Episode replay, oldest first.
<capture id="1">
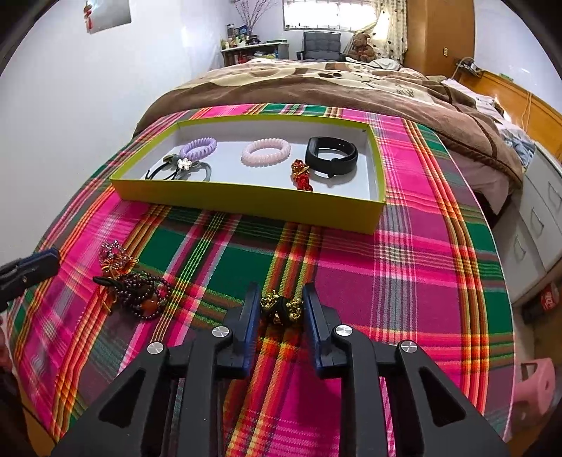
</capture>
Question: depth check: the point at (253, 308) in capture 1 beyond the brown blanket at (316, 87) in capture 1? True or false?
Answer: false

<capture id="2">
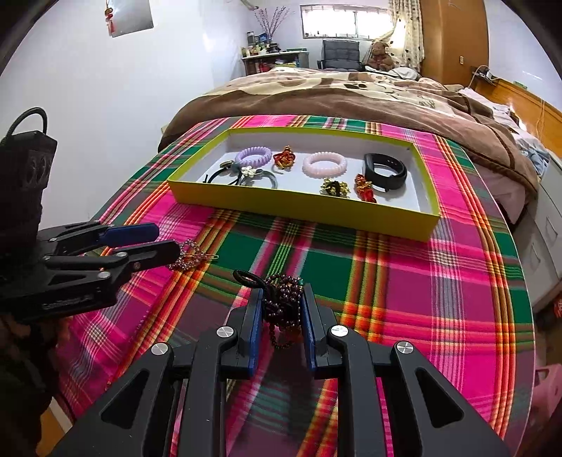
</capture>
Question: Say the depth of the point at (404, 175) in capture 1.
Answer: 20.3 cm

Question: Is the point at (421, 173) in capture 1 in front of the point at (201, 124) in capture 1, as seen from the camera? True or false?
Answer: true

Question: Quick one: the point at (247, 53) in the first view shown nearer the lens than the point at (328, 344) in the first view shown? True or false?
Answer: false

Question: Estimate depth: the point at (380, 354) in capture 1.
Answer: 6.8 cm

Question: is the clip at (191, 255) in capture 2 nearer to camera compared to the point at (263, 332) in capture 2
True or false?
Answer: false

